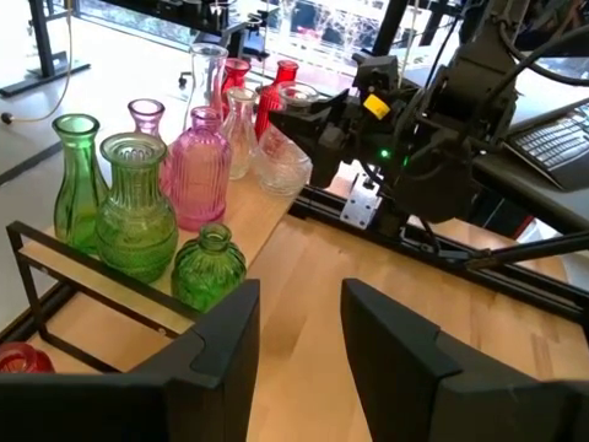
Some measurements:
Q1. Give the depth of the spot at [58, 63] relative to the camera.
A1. Maybe 2854 millimeters.

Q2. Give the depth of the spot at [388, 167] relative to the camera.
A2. Maybe 427 millimeters.

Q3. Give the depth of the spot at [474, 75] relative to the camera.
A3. Maybe 389 millimeters.

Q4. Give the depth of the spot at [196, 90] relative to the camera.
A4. Maybe 509 millimeters.

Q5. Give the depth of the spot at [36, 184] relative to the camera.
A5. Maybe 1873 millimeters.

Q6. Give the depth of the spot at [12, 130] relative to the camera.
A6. Maybe 2158 millimeters.

